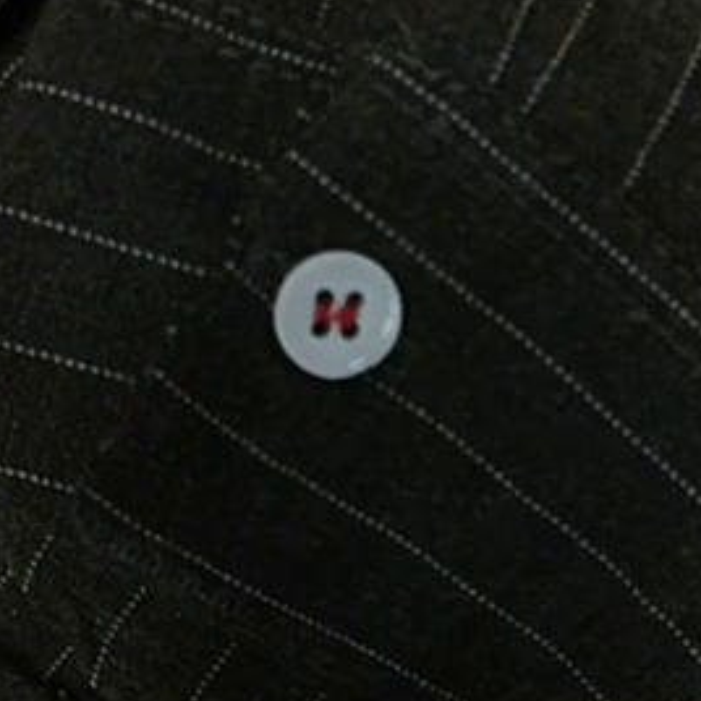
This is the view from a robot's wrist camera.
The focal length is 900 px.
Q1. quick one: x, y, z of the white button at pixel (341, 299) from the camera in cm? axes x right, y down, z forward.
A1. (-0.2, -0.4, 8.0)

